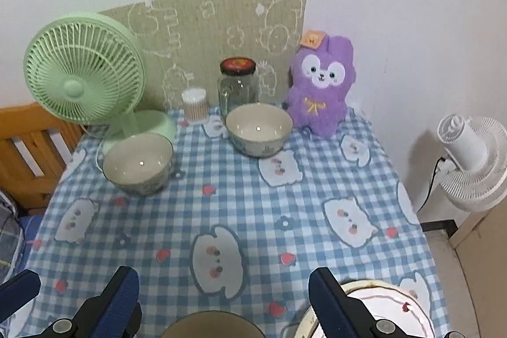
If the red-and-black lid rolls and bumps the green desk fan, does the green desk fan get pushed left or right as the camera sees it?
Left
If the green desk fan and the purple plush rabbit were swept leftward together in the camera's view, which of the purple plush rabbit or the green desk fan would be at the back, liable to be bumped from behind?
The purple plush rabbit
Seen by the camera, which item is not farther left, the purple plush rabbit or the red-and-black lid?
The purple plush rabbit
